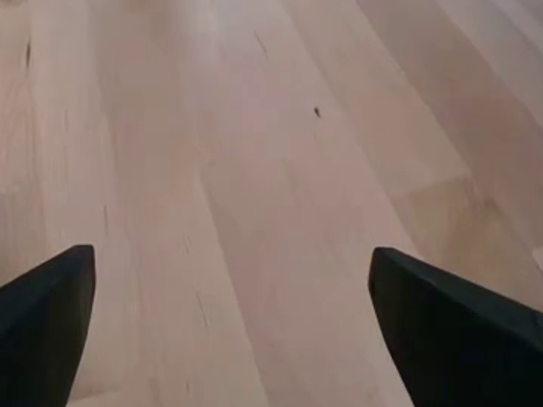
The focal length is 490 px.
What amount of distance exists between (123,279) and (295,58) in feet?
0.59

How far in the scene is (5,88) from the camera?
31.9cm

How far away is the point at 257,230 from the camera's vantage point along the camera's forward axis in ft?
0.86

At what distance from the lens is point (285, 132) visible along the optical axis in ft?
0.96

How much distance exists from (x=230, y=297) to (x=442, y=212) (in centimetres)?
11.6

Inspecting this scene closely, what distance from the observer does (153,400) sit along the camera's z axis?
0.718 ft

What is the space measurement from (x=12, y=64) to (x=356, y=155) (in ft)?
0.83

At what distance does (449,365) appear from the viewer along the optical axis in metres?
0.09

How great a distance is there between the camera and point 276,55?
32.6 centimetres

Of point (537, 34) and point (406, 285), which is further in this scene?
point (537, 34)

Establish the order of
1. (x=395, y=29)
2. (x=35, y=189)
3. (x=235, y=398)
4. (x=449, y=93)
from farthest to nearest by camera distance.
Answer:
(x=395, y=29) → (x=449, y=93) → (x=35, y=189) → (x=235, y=398)

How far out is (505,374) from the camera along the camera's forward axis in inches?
2.92

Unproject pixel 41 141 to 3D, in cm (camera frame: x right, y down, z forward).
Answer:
(-14.8, -4.0, 29.5)

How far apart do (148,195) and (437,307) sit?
211 millimetres

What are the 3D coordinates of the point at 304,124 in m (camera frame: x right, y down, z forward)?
(0.018, -0.047, 0.296)

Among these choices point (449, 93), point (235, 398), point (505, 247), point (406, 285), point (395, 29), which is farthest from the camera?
point (395, 29)

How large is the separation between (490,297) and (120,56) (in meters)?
0.30

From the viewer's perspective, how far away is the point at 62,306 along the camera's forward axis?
80 mm

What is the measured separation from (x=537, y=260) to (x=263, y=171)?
0.14 meters

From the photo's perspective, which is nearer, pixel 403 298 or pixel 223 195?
pixel 403 298

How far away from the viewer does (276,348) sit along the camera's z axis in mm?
231

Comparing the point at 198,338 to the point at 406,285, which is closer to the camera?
the point at 406,285

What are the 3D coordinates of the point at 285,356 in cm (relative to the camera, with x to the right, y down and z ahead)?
(0.5, 6.9, 22.9)
